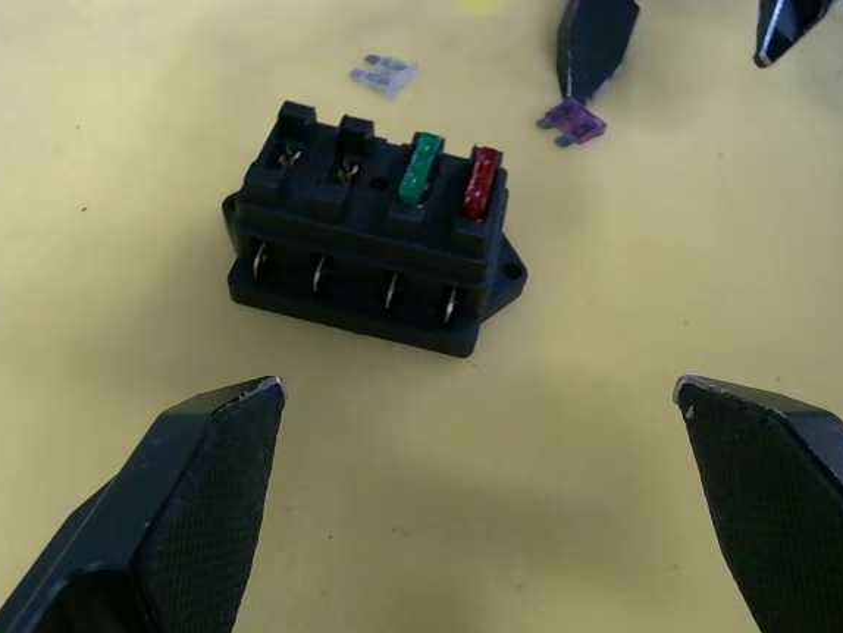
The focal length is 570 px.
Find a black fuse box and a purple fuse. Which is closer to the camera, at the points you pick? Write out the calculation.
Black fuse box: pixel (334, 250), depth ≈ 13.4 cm
Purple fuse: pixel (579, 125), depth ≈ 19.3 cm
Compare the depths: 13.4 < 19.3
Closer: black fuse box
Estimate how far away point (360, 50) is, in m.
0.205
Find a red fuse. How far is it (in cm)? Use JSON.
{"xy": [488, 160], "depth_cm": 12.9}
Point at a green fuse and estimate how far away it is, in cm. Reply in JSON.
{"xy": [413, 187], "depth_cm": 12.7}
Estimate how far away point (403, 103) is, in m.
0.194
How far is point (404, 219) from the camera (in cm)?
12.5
